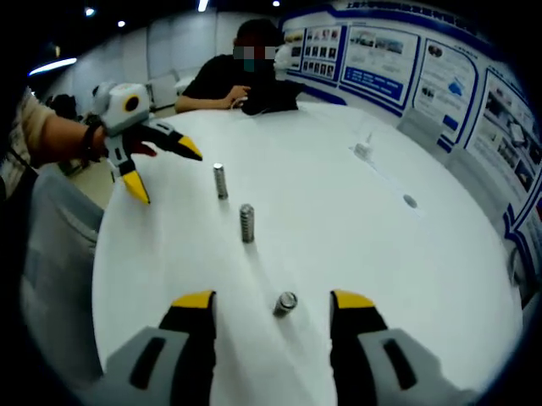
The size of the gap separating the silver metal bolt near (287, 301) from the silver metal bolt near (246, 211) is 84 millimetres.
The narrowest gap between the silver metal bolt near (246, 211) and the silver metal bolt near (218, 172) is 76 millimetres.
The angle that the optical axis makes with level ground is 45 deg.
